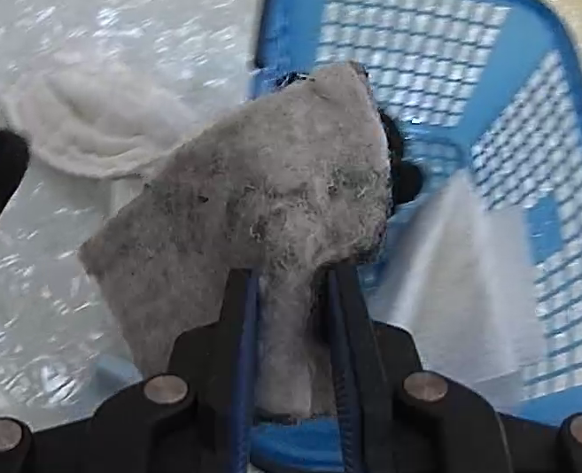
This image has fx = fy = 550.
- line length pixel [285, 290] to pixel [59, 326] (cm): 21.4
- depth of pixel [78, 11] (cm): 36.2
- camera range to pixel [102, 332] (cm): 27.4
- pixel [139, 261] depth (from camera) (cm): 11.2
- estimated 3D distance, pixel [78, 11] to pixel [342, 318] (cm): 36.6
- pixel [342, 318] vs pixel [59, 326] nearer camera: pixel [342, 318]
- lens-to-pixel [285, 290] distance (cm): 10.2
